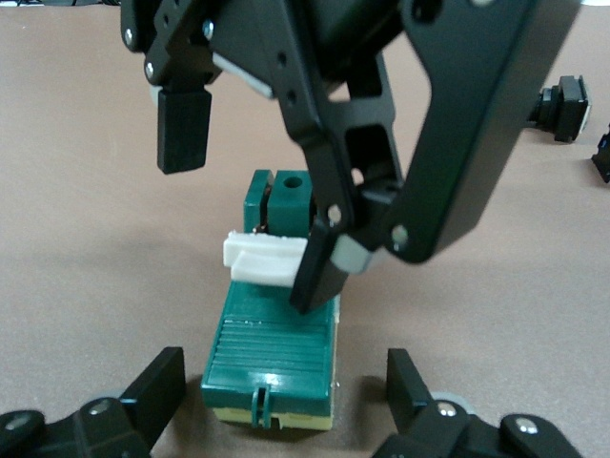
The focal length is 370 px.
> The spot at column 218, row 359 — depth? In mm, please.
Approximately 123 mm.
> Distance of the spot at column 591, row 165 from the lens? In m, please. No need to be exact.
Approximately 0.26 m.
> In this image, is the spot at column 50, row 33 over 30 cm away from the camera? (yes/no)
Yes.
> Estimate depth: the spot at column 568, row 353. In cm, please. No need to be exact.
Approximately 16 cm.
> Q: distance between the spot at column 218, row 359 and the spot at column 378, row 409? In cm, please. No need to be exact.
Approximately 6 cm.
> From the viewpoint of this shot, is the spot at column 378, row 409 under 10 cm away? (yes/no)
No.
